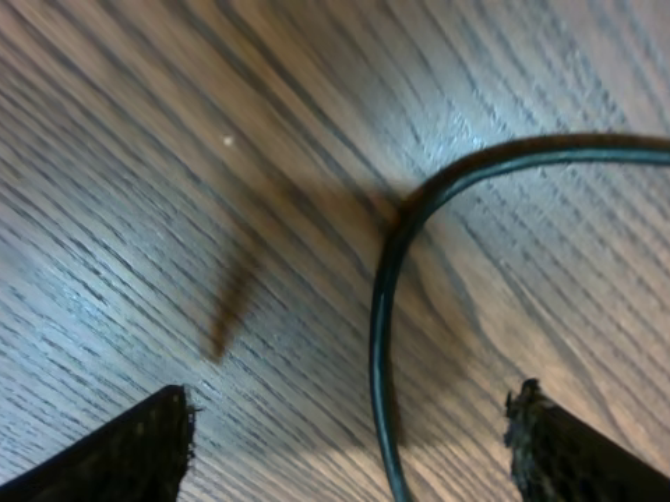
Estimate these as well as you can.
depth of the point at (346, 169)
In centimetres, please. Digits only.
9.4
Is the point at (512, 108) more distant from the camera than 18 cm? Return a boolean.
False
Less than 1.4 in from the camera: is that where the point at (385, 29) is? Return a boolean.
False
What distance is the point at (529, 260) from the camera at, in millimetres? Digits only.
103
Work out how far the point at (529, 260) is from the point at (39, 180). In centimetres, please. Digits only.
10.6
